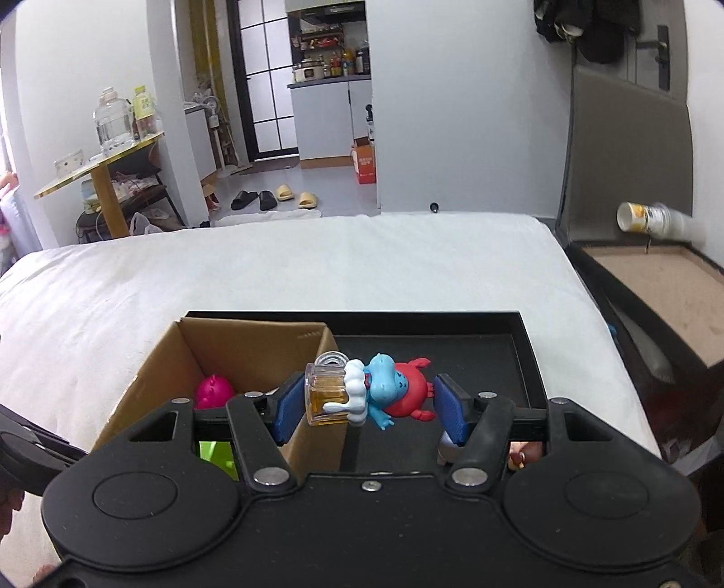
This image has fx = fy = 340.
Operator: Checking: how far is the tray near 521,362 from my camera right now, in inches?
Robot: 13.2
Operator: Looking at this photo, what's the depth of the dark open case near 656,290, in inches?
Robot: 17.7
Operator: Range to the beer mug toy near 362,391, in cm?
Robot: 12.1
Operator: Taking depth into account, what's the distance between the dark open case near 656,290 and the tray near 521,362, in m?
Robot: 0.379
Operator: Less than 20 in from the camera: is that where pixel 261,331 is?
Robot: Yep.
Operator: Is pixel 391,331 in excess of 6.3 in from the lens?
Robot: Yep.
